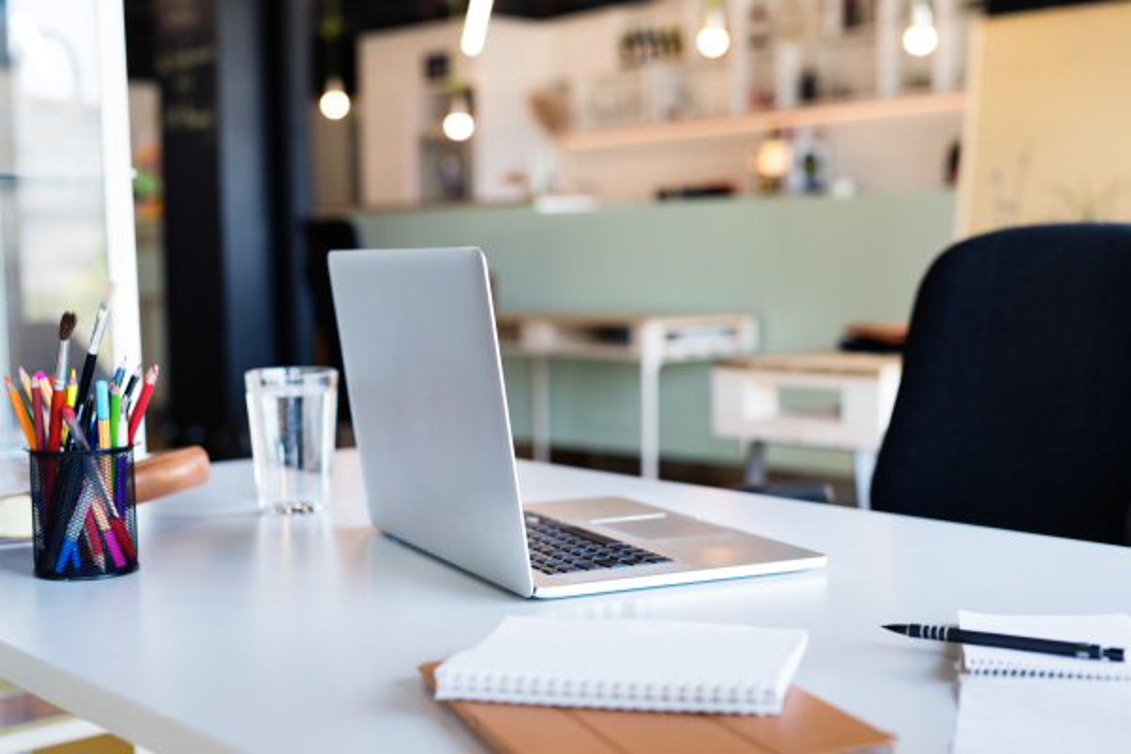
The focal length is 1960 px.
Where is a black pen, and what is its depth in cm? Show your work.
Pixel: (1011, 641)
Endpoints: (885, 626), (1122, 655)
Span in the image = √((1122 − 885)² + (655 − 626)²) = 239 px
Real span ≈ 14.5 cm
Depth = focal length × real span ÷ span in the image = 1960 × 14.5 ÷ 239 = 118.9 cm
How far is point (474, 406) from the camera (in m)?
1.377
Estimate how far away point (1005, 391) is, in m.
2.013
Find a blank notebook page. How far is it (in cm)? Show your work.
Pixel: (628, 666)
Endpoints: (440, 666), (798, 662)
Span in the image = √((798 − 440)² + (666 − 662)²) = 358 px
Real span ≈ 20.9 cm
Depth = focal length × real span ÷ span in the image = 1960 × 20.9 ÷ 358 = 114.4 cm
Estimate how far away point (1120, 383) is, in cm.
193.5
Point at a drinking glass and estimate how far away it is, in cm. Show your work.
Pixel: (293, 436)
Endpoints: (291, 366), (295, 513)
Span in the image = √((295 − 291)² + (513 − 366)²) = 147 px
Real span ≈ 12.8 cm
Depth = focal length × real span ÷ span in the image = 1960 × 12.8 ÷ 147 = 170.7 cm
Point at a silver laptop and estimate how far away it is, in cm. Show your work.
Pixel: (474, 453)
Endpoints: (330, 276), (666, 585)
Span in the image = √((666 − 330)² + (585 − 276)²) = 456 px
Real span ≈ 34.0 cm
Depth = focal length × real span ÷ span in the image = 1960 × 34.0 ÷ 456 = 146.1 cm
